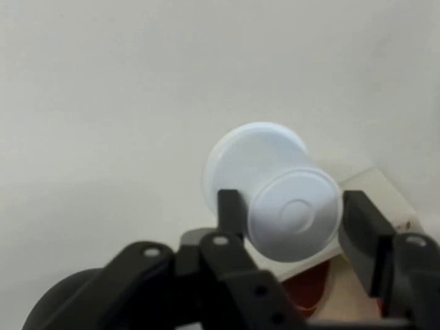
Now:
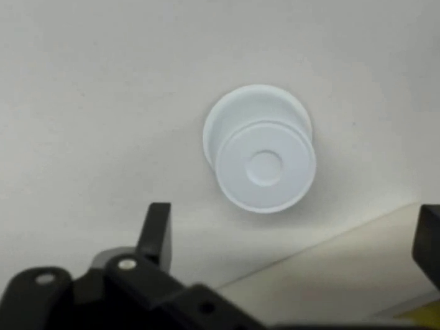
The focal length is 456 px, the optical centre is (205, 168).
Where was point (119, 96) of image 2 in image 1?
[142, 101]
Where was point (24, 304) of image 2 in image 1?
on the gripper
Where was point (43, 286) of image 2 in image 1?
on the gripper
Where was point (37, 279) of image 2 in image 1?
on the gripper
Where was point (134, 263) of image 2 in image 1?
on the gripper
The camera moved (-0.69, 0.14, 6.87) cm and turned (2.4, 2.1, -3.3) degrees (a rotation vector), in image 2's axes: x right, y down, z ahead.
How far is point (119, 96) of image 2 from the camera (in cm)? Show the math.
Match in image 1: (142, 101)
Lens distortion: small
With the camera's turn undone = (142, 101) rotated by (-2.4, -2.1, 3.3) degrees = (129, 116)
Shift in y = 116 − 96 = 20 px
Pixels from centre = 116 − 168 = -52 px
Depth = (focal length × move down − pixels from centre × move ahead) ÷ shift = (456 × 0.14 − (-52) × 6.87) ÷ 20 = (63.84 − (-357.24)) ÷ 20 = 421.08 ÷ 20 = 21.1 cm
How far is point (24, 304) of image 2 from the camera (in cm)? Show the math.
Match in image 1: it moves with the camera, so can't triangulate
Depth ≈ 9.8 cm
